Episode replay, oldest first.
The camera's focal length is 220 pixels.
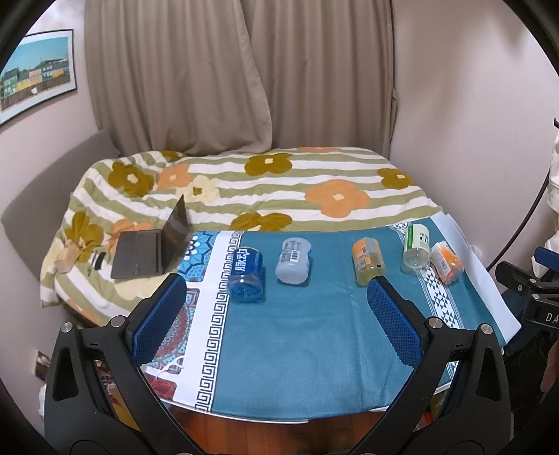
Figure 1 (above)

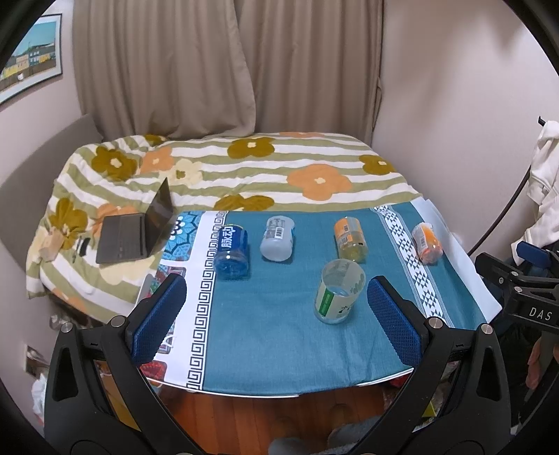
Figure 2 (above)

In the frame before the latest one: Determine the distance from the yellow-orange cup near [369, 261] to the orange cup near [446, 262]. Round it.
approx. 18 centimetres
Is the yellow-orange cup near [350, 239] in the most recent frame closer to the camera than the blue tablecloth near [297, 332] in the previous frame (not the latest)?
no
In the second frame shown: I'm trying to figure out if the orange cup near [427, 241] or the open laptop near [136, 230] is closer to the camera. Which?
the orange cup
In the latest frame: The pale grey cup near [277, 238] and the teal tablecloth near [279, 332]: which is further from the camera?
the pale grey cup
